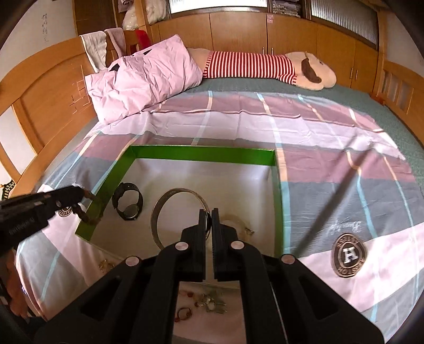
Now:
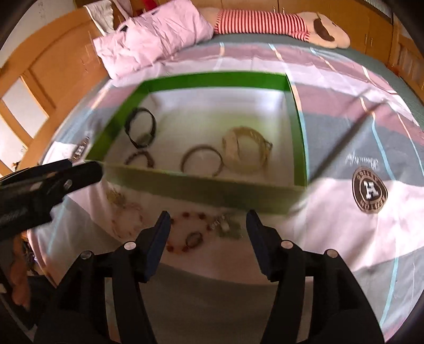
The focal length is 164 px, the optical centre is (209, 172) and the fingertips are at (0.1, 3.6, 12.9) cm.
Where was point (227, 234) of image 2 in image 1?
[213, 310]
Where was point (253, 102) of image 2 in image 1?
[237, 172]
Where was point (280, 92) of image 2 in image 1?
[265, 166]
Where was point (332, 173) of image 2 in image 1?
[313, 248]
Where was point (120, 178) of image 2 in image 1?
[110, 252]
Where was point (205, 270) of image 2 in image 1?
[195, 336]
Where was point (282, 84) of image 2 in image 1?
[268, 159]
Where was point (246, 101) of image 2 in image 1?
[231, 173]
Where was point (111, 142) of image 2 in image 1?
[100, 215]
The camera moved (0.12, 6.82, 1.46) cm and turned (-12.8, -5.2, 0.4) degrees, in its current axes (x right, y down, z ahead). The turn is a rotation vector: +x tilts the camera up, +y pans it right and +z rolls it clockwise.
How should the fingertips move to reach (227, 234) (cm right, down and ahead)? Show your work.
Match in image 1: (213, 310)
Lens distortion: too large to triangulate
Depth by eye ≈ 17.5 cm
Right of the camera ≈ 2.1 cm
Down from the camera ≈ 7.1 cm
Offset = (right, down, depth) − fingertips = (2.1, 7.1, 17.5) − (0.1, 3.6, 12.9) = (2.0, 3.5, 4.6) cm
Between the fingers? no
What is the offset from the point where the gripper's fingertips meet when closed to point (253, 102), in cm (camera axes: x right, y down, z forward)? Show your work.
Match in image 1: (237, 172)
Lens distortion: too large to triangulate
Depth by eye ≈ 27.2 cm
Right of the camera ≈ 8.0 cm
Down from the camera ≈ -12.9 cm
Offset = (right, down, depth) − fingertips = (8.0, -12.9, 27.2) − (0.1, 3.6, 12.9) = (7.9, -16.5, 14.3) cm
Between the fingers? no
